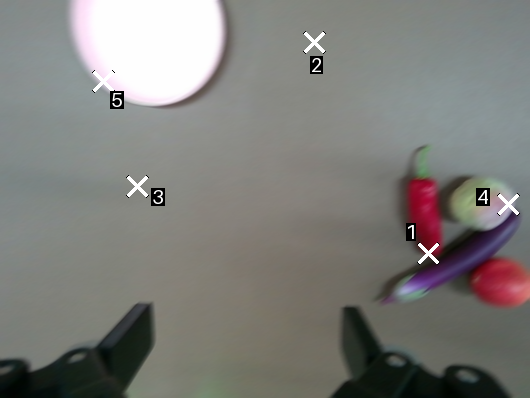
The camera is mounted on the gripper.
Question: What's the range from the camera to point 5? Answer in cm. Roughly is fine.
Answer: Roughly 44 centimeters.

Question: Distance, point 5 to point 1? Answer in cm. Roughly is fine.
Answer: Roughly 55 centimeters.

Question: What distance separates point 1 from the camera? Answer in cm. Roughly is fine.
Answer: Roughly 51 centimeters.

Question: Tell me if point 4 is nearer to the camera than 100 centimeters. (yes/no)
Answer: Yes.

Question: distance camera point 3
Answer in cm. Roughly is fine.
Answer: Roughly 50 centimeters.

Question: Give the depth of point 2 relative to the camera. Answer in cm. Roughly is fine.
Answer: Roughly 45 centimeters.

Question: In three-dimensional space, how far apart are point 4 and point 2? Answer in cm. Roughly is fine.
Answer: Roughly 36 centimeters.

